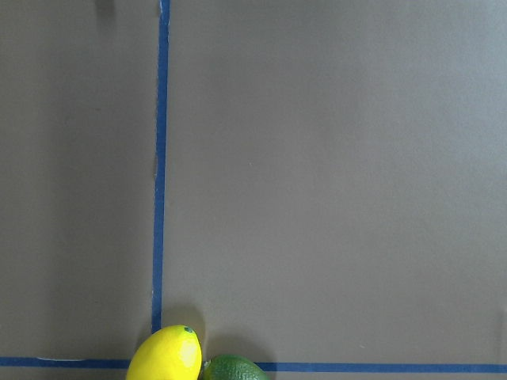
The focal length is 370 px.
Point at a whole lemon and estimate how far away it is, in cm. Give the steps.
Position in the image: (169, 355)
Edges: (136, 352), (200, 352)
Size in the image = 200 - 136 = 64 px
True size ≈ 5.9 cm
Depth = focal length · true size / size in the image = 370 · 5.9 / 64 = 34.1 cm
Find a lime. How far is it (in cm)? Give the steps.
Position in the image: (224, 367)
Edges: (204, 367), (259, 367)
Size in the image = 259 - 204 = 55 px
True size ≈ 5.3 cm
Depth = focal length · true size / size in the image = 370 · 5.3 / 55 = 35.7 cm
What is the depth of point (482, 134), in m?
0.38
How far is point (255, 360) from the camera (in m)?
0.38
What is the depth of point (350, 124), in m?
0.37
